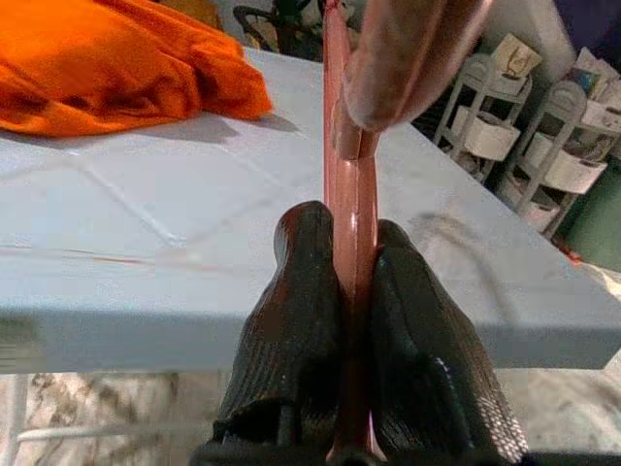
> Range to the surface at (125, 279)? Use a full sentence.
In camera coordinates, the surface at (125, 279) has a depth of 17.5 centimetres.
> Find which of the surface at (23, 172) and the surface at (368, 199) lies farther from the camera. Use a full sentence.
Looking at the surface at (23, 172) and the surface at (368, 199), the one further back is the surface at (23, 172).
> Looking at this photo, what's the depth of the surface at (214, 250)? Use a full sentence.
The surface at (214, 250) lies at roughly 21.0 centimetres from the camera.
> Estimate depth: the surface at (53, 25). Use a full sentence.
The distance from the camera to the surface at (53, 25) is 28.4 centimetres.
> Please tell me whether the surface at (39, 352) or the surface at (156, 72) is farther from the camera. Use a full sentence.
Between the surface at (39, 352) and the surface at (156, 72), the one lying at greater depth is the surface at (156, 72).
